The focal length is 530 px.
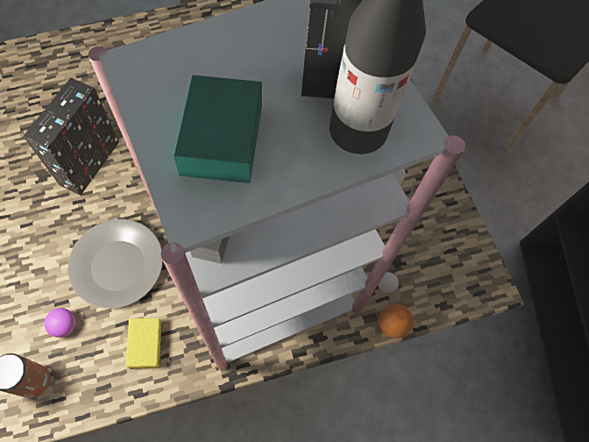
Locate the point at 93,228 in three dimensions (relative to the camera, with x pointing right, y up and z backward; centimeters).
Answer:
(-43.9, -1.6, -112.3)

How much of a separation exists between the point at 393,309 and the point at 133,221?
580 millimetres

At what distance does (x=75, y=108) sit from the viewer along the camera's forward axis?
1.034m

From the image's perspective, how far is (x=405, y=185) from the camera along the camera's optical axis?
48.53 inches

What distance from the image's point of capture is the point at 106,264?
1.111 meters

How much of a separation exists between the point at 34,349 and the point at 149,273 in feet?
0.893

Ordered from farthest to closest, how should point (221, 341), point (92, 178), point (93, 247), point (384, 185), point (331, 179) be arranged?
point (92, 178)
point (93, 247)
point (221, 341)
point (384, 185)
point (331, 179)

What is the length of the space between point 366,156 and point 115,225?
0.766 meters

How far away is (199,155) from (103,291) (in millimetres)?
715

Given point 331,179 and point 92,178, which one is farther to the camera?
point 92,178

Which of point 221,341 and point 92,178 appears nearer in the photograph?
point 221,341

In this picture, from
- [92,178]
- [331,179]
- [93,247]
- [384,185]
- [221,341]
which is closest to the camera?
[331,179]

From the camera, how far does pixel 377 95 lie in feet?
1.461

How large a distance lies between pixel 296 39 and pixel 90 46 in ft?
3.215

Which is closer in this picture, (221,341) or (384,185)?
(384,185)

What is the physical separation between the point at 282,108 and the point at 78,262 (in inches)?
29.08

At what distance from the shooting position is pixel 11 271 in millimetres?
1097

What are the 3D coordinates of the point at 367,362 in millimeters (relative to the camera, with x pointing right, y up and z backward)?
(262, -510, -1919)

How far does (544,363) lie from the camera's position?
1.954m

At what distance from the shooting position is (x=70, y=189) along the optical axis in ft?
3.856

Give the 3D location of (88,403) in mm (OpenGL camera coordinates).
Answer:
(-398, -354, -997)

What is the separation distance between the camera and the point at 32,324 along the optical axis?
3.457ft

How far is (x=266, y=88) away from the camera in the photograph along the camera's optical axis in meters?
0.559
